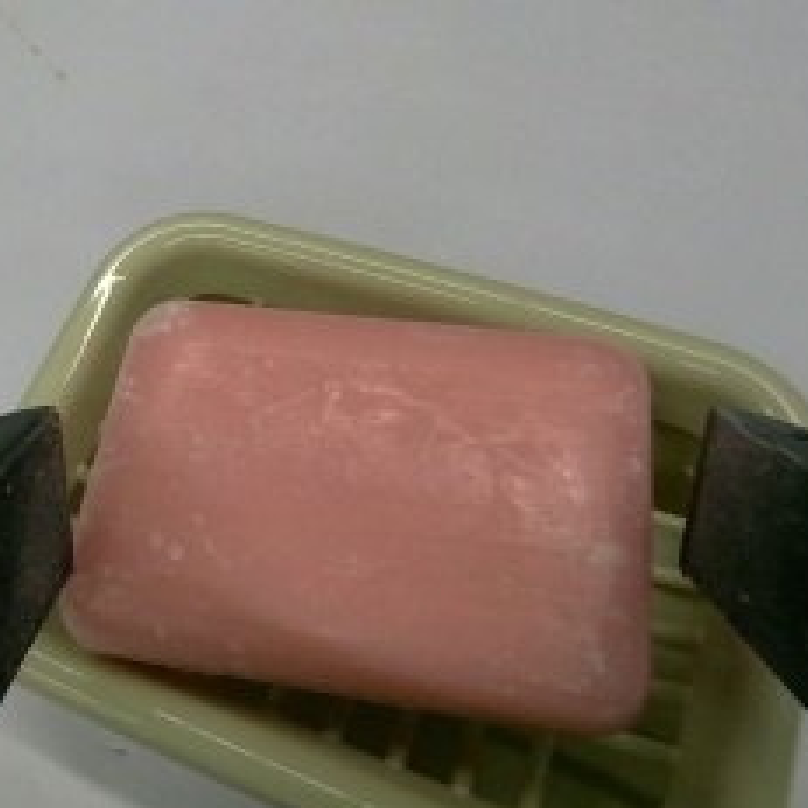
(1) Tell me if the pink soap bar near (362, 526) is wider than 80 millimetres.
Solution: No
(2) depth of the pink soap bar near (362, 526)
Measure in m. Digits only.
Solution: 0.098
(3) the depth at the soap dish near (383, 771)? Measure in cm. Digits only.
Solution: 10.1
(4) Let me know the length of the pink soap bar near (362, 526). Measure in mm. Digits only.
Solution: 74
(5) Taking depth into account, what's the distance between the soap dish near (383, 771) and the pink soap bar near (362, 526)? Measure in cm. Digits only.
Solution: 3.4
